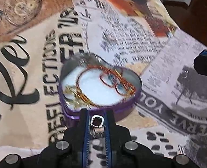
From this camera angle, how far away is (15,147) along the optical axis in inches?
6.03

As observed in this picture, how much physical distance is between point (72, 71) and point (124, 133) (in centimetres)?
13.6

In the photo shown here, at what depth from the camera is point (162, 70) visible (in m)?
0.262

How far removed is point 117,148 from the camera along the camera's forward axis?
0.082m

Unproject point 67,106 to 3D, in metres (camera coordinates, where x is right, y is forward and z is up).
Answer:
(-0.034, 0.155, -0.022)

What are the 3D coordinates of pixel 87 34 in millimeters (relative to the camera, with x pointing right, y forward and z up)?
(-28, 288, 89)

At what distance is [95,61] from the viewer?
0.730 ft

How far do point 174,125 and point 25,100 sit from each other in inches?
7.71

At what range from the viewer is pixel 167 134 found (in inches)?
7.22

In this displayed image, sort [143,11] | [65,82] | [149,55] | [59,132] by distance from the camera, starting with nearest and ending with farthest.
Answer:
[59,132] < [65,82] < [149,55] < [143,11]

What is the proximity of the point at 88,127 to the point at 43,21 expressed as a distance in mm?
302

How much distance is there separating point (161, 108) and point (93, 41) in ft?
0.539

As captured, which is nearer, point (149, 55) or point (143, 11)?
point (149, 55)

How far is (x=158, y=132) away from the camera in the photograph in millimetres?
184

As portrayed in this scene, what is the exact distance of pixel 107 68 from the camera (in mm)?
219

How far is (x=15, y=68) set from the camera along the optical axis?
24.1 centimetres

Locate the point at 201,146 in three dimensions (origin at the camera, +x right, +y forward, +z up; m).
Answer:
(0.117, 0.162, -0.076)

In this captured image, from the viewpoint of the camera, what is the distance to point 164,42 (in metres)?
0.320

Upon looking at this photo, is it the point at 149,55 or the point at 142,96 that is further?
the point at 149,55

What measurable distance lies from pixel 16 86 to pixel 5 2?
0.361 m

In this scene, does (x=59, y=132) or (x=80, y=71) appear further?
(x=80, y=71)

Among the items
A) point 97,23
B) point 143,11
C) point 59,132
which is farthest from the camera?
point 143,11

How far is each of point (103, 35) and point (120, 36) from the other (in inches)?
1.22
